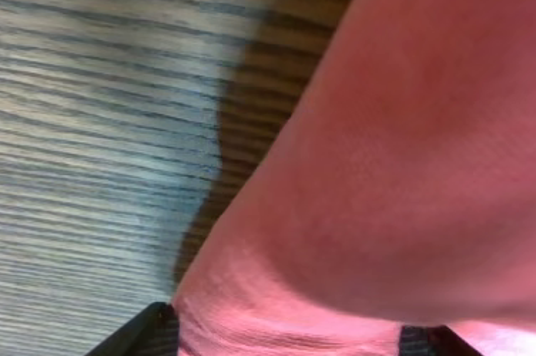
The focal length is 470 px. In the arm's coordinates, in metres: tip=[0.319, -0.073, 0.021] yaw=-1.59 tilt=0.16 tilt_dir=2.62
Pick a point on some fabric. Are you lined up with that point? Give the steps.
Fabric: pixel (495, 191)
Spot straight below the gripper: (289, 316)
Error right in the picture ≈ 0.034 m
Error up in the picture ≈ 0.036 m
Picture right, in the arm's axes = (cos(yaw), sin(yaw)) = (cos(-1.59), sin(-1.59)) = (-0.019, -1.000)
Picture up, in the arm's axes = (-sin(yaw), cos(yaw)) = (1.000, -0.019)
Move = error right × picture right + error up × picture up = 0.034 × (-0.019, -1.000) + 0.036 × (1.000, -0.019) = (0.035, -0.035) m
Target = tip + move = (0.319, -0.073) + (0.035, -0.035) = (0.354, -0.108) m
Length of the move = √(0.035² + (-0.035)²) = 0.049 m
Lined up (within 0.02 m)? 0.049 ≥ 0.02, so no
